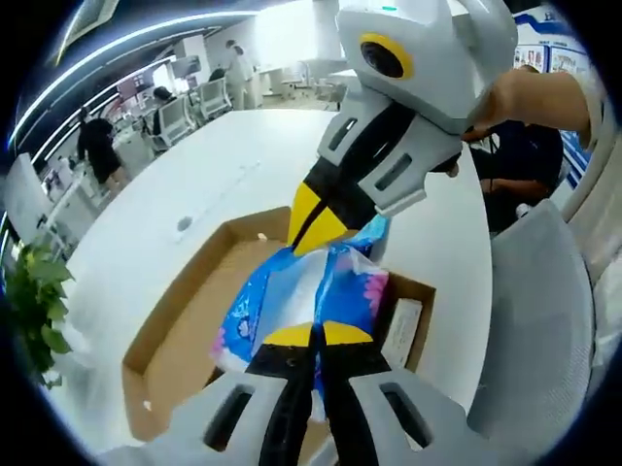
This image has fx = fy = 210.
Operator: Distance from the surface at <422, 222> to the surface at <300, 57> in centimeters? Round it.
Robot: 504 cm.
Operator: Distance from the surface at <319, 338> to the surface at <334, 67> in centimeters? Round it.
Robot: 473 cm.
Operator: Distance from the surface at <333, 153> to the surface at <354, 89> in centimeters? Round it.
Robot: 5 cm.
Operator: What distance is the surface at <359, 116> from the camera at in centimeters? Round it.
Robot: 12 cm.
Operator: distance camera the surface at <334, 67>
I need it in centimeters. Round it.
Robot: 329 cm.
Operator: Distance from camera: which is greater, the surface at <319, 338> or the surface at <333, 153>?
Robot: The surface at <333, 153>.
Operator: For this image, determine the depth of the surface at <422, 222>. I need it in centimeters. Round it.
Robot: 34 cm.
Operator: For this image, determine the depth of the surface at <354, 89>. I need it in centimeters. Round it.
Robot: 11 cm.
